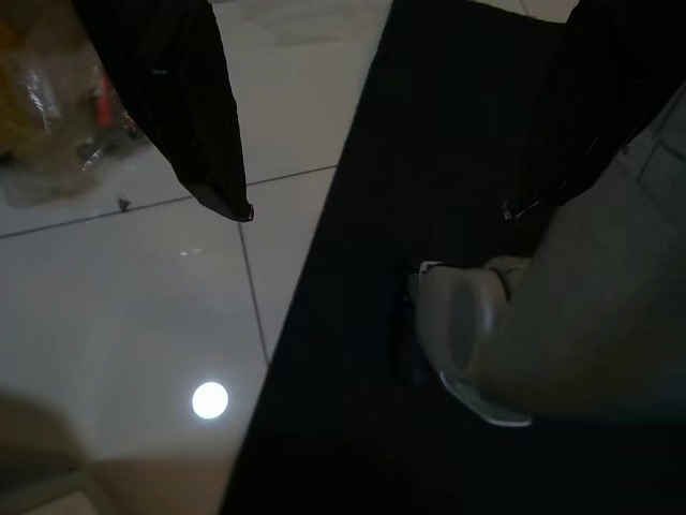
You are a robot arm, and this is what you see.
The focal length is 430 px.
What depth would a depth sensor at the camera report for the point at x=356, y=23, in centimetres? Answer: 78.9 centimeters
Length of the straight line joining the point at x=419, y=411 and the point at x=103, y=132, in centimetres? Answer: 61.9 centimeters
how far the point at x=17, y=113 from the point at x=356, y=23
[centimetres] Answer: 57.3 centimeters
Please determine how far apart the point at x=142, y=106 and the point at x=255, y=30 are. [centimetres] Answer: 82.5 centimeters
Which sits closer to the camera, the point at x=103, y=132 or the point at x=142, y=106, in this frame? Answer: the point at x=142, y=106
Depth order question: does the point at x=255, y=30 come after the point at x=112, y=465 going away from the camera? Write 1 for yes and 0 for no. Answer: 1
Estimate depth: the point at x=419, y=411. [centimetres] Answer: 59.3 centimeters
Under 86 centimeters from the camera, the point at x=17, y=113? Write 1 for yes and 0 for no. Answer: 1
